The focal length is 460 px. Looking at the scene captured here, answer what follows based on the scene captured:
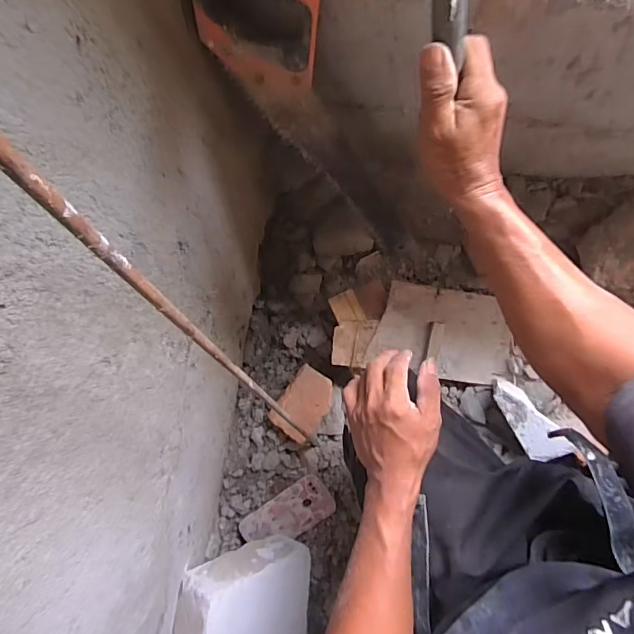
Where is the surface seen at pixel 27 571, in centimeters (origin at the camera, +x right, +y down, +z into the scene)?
(-20.0, 17.6, 31.5)

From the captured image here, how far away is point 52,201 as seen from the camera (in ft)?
0.48

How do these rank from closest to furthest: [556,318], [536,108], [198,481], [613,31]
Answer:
1. [556,318]
2. [613,31]
3. [536,108]
4. [198,481]

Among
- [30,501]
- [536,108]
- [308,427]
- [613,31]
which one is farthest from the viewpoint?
[308,427]

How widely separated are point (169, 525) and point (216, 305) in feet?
0.92

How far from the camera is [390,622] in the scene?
0.39 m

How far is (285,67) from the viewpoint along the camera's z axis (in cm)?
45.8

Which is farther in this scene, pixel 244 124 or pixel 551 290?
pixel 244 124

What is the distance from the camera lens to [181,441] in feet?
1.82

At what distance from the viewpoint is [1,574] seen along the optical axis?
291 millimetres

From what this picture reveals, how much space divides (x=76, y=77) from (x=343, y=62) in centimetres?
33.1

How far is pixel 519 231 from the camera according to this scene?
35.6 centimetres

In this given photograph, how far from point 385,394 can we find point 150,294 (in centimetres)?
27.6

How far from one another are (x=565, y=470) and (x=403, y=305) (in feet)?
1.13

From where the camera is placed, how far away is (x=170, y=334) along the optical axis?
482 millimetres

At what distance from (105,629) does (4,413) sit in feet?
1.00

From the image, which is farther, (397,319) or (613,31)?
(397,319)

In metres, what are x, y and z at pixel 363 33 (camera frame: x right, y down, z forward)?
(0.048, -0.293, 0.471)

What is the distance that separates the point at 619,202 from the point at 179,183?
65.6cm

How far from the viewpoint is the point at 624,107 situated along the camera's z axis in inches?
21.00

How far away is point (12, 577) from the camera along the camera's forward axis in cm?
30.1

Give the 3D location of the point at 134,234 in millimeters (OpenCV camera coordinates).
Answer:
(-153, -69, 381)

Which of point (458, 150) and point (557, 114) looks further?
point (557, 114)
